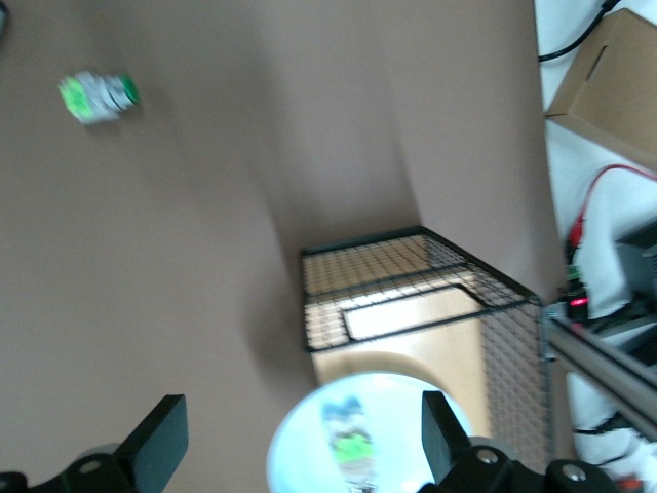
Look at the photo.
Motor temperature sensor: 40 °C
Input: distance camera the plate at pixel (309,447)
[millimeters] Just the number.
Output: 347
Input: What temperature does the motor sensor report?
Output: 40 °C
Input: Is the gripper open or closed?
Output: The gripper is open, with its two jaws held wide apart.
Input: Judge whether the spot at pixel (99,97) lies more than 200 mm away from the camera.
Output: yes
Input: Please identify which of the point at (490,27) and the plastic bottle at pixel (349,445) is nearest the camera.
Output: plastic bottle at pixel (349,445)
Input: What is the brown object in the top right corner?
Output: It is a cardboard box.
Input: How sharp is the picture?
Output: Somewhat soft and blurry.
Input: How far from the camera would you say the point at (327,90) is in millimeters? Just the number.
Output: 445
